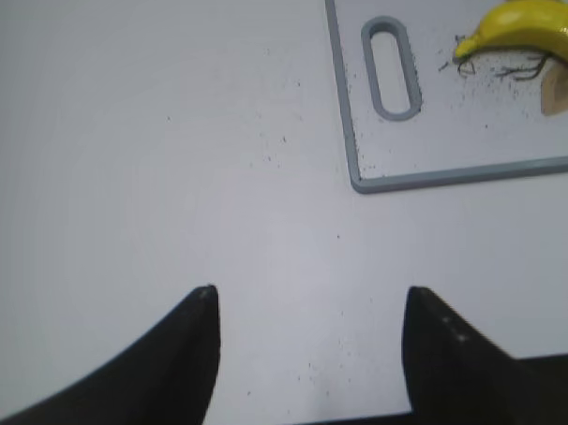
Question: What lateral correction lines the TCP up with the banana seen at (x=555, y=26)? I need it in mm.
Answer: 196 mm right

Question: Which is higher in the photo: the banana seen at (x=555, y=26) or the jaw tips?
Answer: the banana seen at (x=555, y=26)

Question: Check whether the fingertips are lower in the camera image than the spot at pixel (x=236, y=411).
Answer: no

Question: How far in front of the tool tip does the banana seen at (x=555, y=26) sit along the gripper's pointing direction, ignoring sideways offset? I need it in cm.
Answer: 29.1 cm

